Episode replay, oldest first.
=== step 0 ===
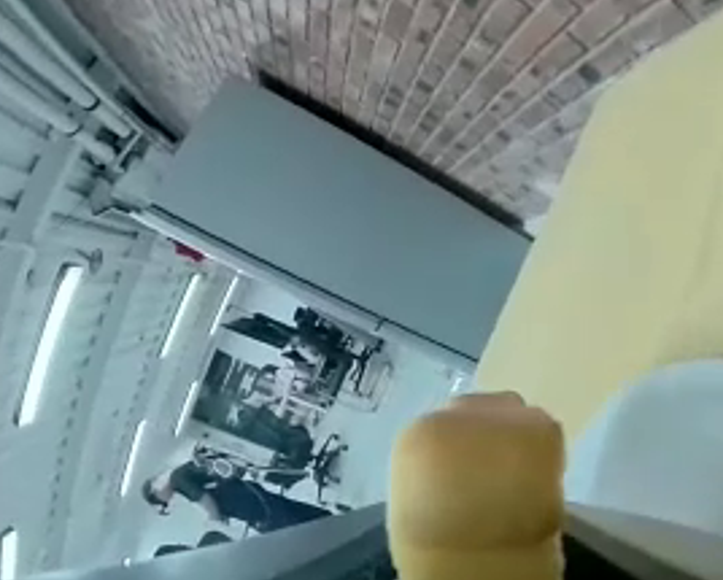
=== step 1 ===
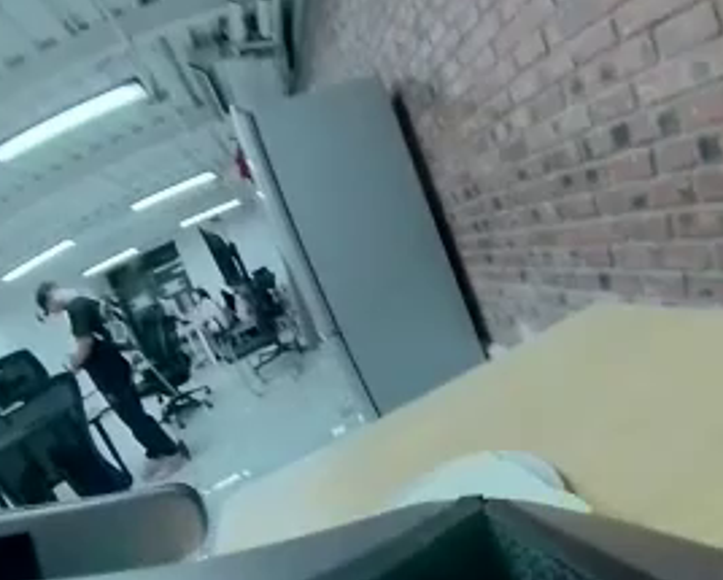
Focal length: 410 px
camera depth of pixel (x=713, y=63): 40 centimeters
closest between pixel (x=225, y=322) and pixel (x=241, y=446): pixel (x=241, y=446)
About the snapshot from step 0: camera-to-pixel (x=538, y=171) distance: 109 centimeters
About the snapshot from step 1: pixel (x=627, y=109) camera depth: 60 centimeters
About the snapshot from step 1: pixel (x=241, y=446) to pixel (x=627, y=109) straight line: 350 centimeters
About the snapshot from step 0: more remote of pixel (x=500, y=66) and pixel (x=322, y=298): pixel (x=322, y=298)
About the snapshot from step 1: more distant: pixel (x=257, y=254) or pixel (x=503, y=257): pixel (x=257, y=254)
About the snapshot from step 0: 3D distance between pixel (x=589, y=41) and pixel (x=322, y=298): 107 centimeters
